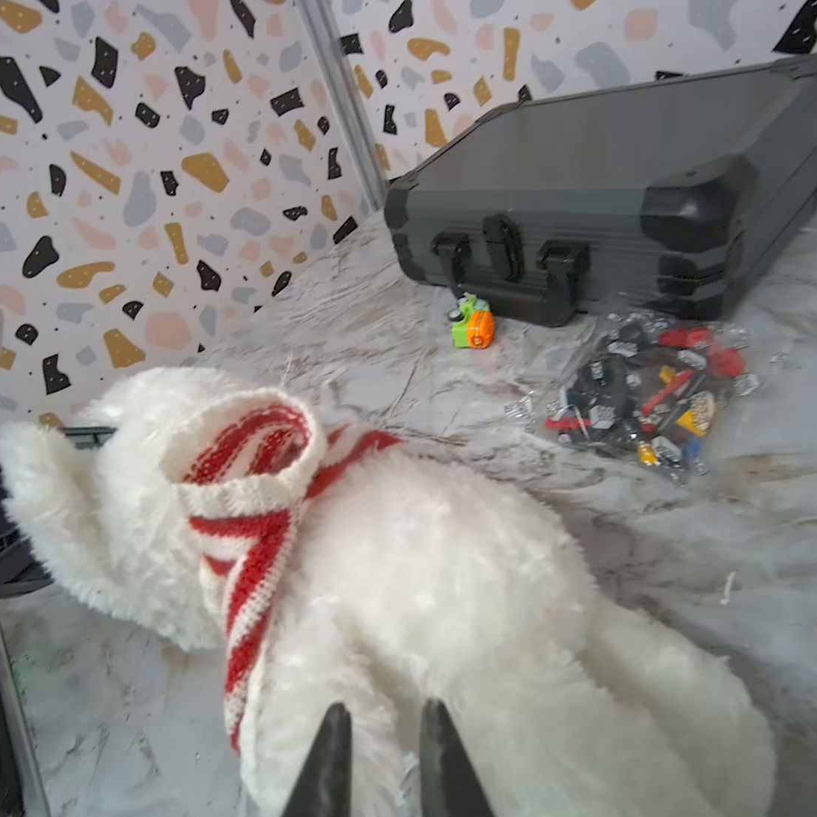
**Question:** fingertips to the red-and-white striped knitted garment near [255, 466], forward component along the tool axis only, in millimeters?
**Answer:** Close to 80 millimeters.

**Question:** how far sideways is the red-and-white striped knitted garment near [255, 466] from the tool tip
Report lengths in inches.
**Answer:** Roughly 1.6 inches to the left for the red-and-white striped knitted garment near [255, 466].

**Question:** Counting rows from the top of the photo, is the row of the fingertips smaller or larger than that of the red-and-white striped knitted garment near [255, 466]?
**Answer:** The row number is larger for the fingertips.

